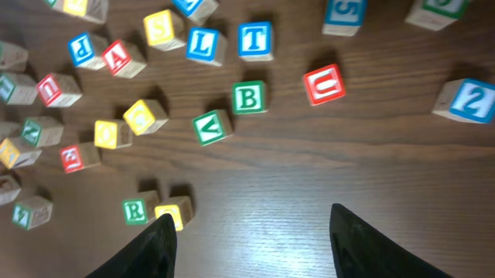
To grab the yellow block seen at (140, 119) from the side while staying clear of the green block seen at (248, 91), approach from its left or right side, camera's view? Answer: left
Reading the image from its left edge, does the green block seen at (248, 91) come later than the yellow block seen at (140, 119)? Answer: yes
